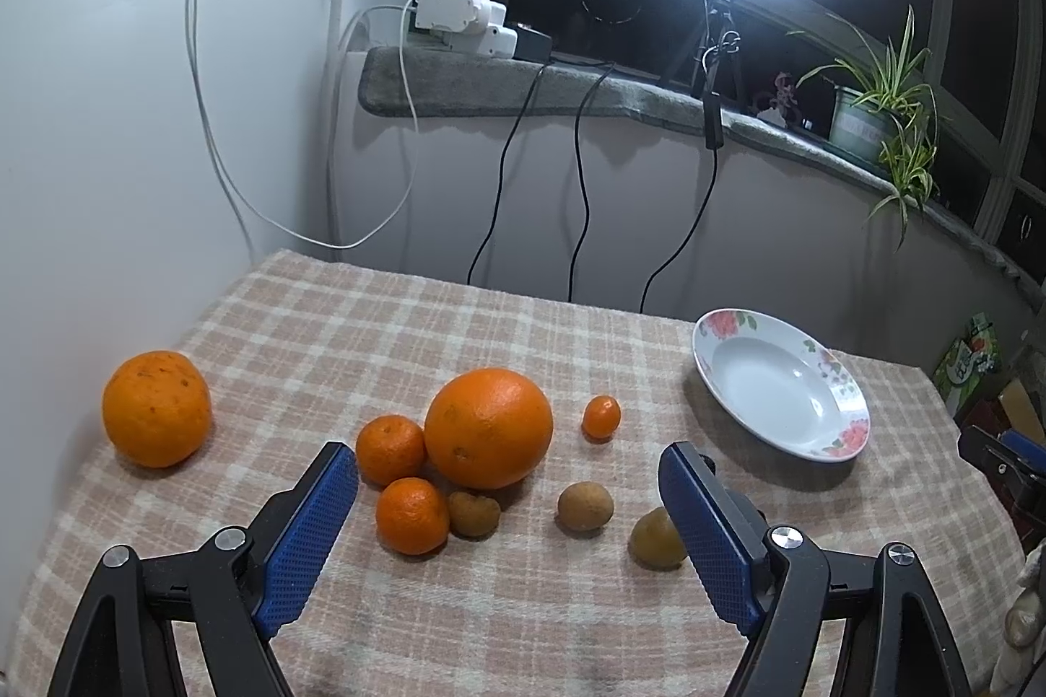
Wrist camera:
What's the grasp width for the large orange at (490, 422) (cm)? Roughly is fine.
6 centimetres or so.
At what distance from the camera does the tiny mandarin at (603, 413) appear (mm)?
It's 268 millimetres away.
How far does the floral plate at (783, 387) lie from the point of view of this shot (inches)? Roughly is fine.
Approximately 13 inches.
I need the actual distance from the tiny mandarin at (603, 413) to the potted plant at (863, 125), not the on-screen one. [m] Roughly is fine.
Around 0.62 metres, point to point.
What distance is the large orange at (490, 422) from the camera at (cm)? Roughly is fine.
Roughly 20 centimetres from the viewpoint.
